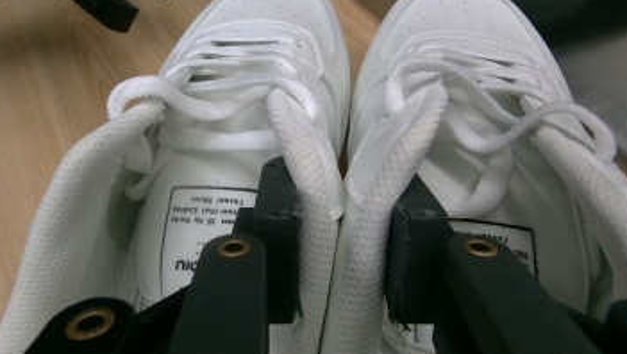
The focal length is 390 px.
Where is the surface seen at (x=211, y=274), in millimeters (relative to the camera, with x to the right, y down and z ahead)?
(-17, 16, 65)

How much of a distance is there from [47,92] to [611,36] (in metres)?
0.417

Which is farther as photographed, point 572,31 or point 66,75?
point 66,75

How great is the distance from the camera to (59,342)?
5.2cm

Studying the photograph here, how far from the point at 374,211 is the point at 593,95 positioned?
0.232m

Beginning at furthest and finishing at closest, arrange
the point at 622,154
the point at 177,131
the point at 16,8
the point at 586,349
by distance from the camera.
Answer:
the point at 16,8, the point at 622,154, the point at 177,131, the point at 586,349

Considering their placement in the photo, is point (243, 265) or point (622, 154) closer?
point (243, 265)

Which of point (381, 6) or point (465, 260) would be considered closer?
point (465, 260)

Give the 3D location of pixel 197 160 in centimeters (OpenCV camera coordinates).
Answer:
(-4.5, -0.7, 14.9)

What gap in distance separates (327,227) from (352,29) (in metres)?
0.245

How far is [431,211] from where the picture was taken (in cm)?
8.0

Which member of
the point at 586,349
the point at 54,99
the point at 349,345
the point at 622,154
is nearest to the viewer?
the point at 586,349

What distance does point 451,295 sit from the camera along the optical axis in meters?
0.074

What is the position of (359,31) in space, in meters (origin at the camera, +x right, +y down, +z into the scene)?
(0.036, -0.113, 0.298)

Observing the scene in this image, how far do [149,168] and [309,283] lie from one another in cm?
8.2

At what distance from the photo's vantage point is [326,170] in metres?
0.099

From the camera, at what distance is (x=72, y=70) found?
12.19 inches

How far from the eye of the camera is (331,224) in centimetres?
9.2

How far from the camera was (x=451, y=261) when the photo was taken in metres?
0.072

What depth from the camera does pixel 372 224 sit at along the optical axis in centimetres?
8.7

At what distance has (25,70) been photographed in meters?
0.315

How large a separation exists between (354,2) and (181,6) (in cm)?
15.1

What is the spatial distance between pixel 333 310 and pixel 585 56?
266 mm
